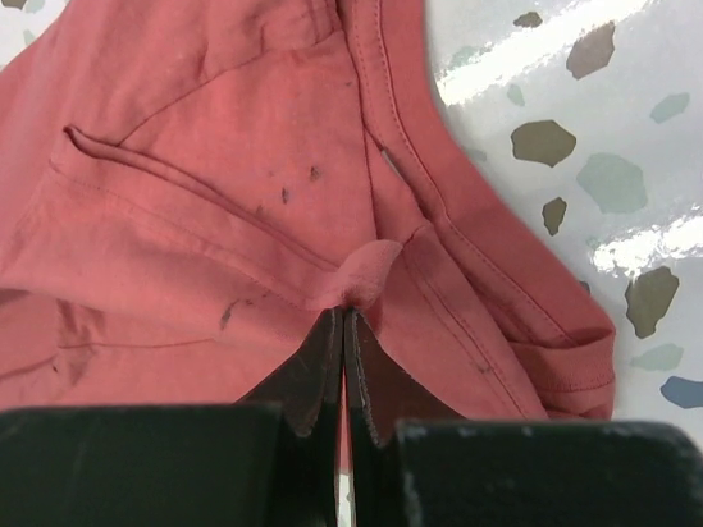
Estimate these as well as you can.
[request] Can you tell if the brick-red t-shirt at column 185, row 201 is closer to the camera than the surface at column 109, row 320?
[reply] Yes.
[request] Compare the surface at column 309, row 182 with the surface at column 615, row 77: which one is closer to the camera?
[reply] The nearer one is the surface at column 615, row 77.
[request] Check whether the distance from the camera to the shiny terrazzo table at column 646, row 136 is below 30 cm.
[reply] Yes.
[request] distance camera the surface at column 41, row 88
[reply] 23.5 cm from the camera.
